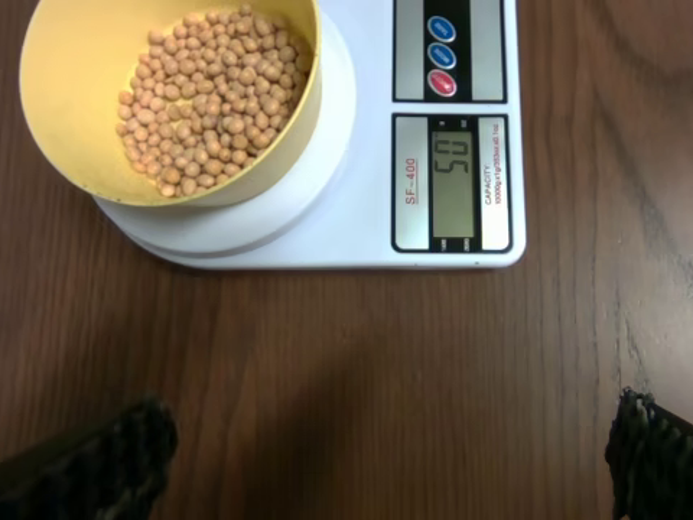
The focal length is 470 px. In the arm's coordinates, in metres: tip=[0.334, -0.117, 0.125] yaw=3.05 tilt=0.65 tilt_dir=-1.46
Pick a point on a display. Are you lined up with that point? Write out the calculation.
Display: pixel (456, 159)
Going straight down, the gripper lands at: (433, 382)
Gap right in the image ≈ 0.013 m
Gap up in the image ≈ 0.102 m
Image right, in the arm's axes = (cos(yaw), sin(yaw)) = (cos(3.05), sin(3.05)) = (-0.996, 0.091)
Image up, in the arm's axes = (-sin(yaw), cos(yaw)) = (-0.091, -0.996)
Move = gap right × image right + gap up × image up = 0.013 × (-0.996, 0.091) + 0.102 × (-0.091, -0.996) = (-0.022, -0.100) m
Target = tip + move = (0.334, -0.117) + (-0.022, -0.100) = (0.312, -0.217) m
Length of the move = √((-0.022)² + (-0.100)²) = 0.102 m
Lined up (within 0.02 m)? 0.102 ≥ 0.02, so no
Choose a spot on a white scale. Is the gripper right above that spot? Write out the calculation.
White scale: pixel (361, 217)
Going straight down, the gripper lands at: (433, 382)
Gap right in the image ≈ -0.031 m
Gap up in the image ≈ 0.073 m
Image right, in the arm's axes = (cos(yaw), sin(yaw)) = (cos(3.05), sin(3.05)) = (-0.996, 0.091)
Image up, in the arm's axes = (-sin(yaw), cos(yaw)) = (-0.091, -0.996)
Move = gap right × image right + gap up × image up = -0.031 × (-0.996, 0.091) + 0.073 × (-0.091, -0.996) = (0.024, -0.076) m
Target = tip + move = (0.334, -0.117) + (0.024, -0.076) = (0.358, -0.193) m
Length of the move = √(0.024² + (-0.076)²) = 0.080 m
Lined up (within 0.02 m)? 0.080 ≥ 0.02, so no
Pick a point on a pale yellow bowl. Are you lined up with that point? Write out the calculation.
Pale yellow bowl: pixel (67, 65)
Going straight down, the gripper lands at: (433, 382)
Gap right in the image ≈ -0.143 m
Gap up in the image ≈ 0.128 m
Image right, in the arm's axes = (cos(yaw), sin(yaw)) = (cos(3.05), sin(3.05)) = (-0.996, 0.091)
Image up, in the arm's axes = (-sin(yaw), cos(yaw)) = (-0.091, -0.996)
Move = gap right × image right + gap up × image up = -0.143 × (-0.996, 0.091) + 0.128 × (-0.091, -0.996) = (0.131, -0.141) m
Target = tip + move = (0.334, -0.117) + (0.131, -0.141) = (0.465, -0.258) m
Length of the move = √(0.131² + (-0.141)²) = 0.192 m
Lined up (within 0.02 m)? 0.192 ≥ 0.02, so no
